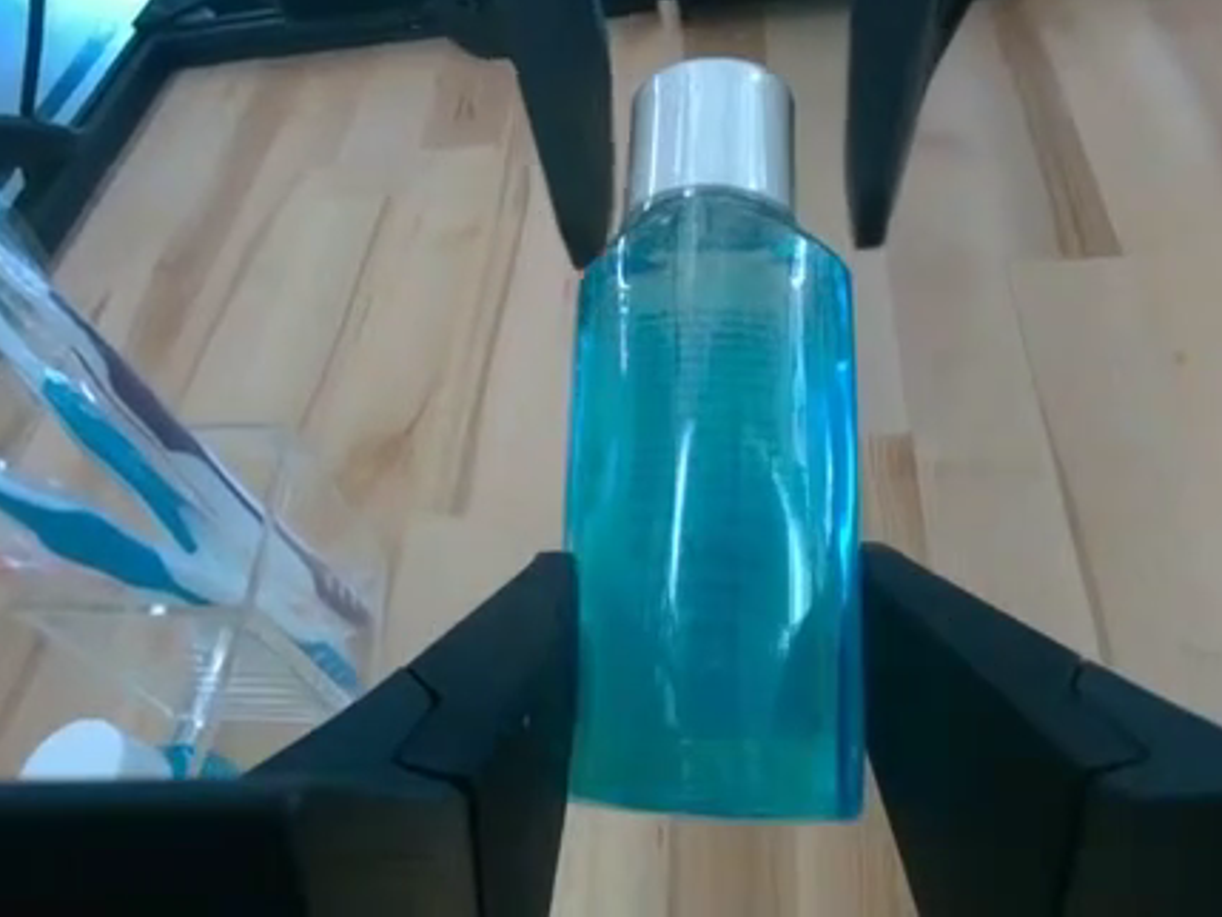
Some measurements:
With a dark bar growing down from the image's top, would the bottle at pixel (x=716, y=391) stay uncovered longer than the white cap at pixel (x=716, y=106)?
Answer: yes
Suppose the picture is drawn on a screen starting at its bottom row. Which shows up first, the white cap at pixel (x=716, y=106) or the bottle at pixel (x=716, y=391)?
Answer: the bottle
